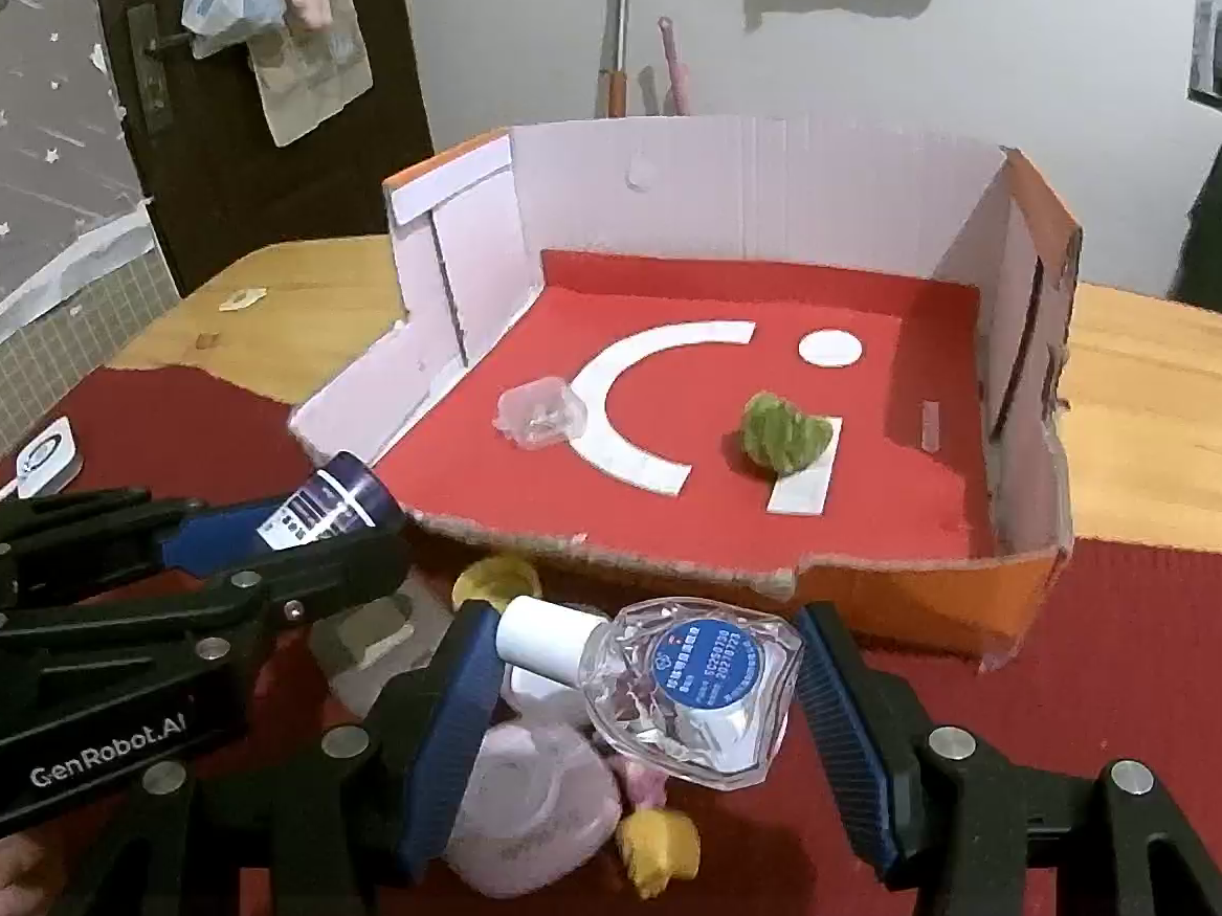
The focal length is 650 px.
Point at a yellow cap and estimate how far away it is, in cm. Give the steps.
Location: (489, 581)
Edges: (451, 601), (534, 568)
Apparent size = sqrt((534 - 451)**2 + (601 - 568)**2) = 89 px
Real size ~ 3.1 cm
Depth = focal length * real size / apparent size = 650 * 3.1 / 89 = 22.6 cm
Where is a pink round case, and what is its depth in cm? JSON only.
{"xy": [535, 802], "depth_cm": 14.1}
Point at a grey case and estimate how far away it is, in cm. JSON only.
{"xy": [365, 638], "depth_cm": 19.1}
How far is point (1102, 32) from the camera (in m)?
0.77
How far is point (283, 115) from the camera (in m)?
1.06
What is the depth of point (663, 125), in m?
0.31
